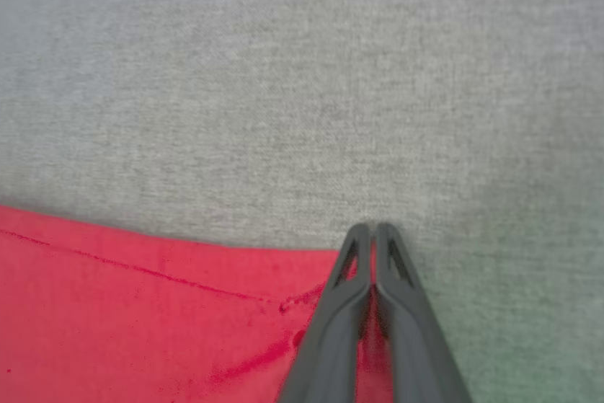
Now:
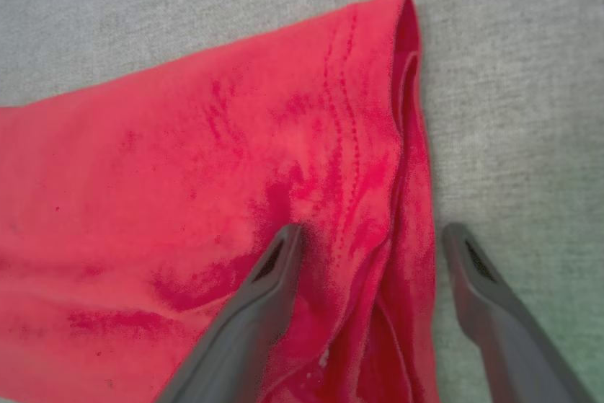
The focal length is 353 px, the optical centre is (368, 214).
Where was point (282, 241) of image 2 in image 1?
moved
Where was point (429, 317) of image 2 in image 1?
moved
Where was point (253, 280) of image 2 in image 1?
moved
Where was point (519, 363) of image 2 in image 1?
on the gripper
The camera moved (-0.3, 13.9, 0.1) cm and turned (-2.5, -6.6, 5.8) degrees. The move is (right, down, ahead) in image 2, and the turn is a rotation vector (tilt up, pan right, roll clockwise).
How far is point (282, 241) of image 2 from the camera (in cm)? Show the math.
Same point in image 1: it moved, so can't triangulate
Depth by eye ≈ 9.7 cm
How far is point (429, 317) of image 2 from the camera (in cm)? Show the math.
Same point in image 1: it moved, so can't triangulate
Depth by eye ≈ 9.9 cm
